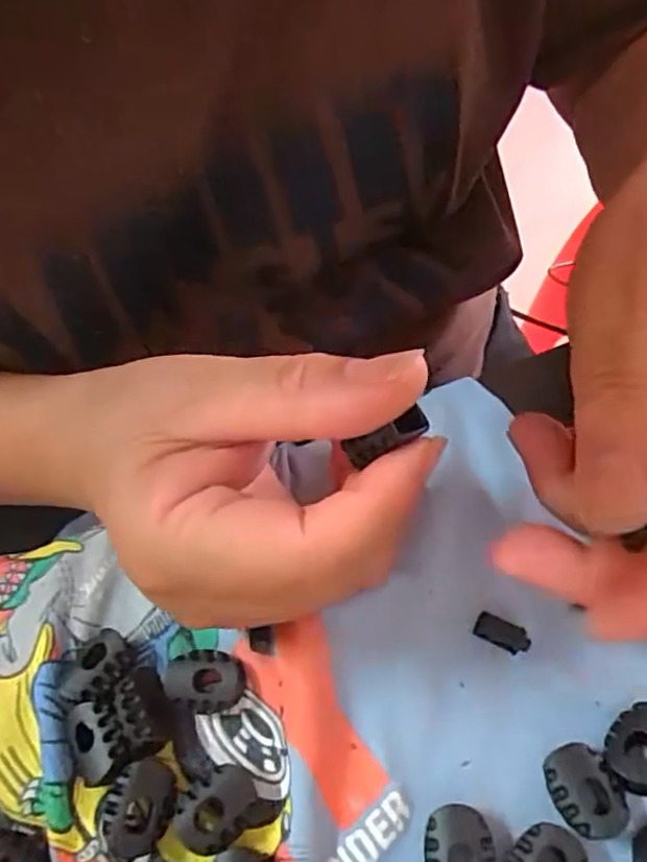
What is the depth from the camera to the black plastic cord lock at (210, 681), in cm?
18.6
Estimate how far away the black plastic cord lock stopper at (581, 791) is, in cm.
16.5
